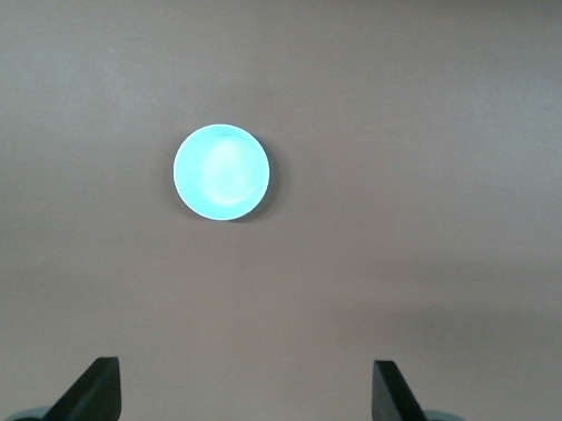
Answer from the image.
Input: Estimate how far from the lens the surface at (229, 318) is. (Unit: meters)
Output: 0.608
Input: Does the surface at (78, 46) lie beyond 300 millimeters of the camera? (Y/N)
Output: Y.
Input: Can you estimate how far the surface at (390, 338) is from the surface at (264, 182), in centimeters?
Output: 28.4
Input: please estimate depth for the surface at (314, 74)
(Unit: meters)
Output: 0.563
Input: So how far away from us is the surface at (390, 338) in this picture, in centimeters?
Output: 60.7
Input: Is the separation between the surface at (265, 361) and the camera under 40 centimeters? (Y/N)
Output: N.
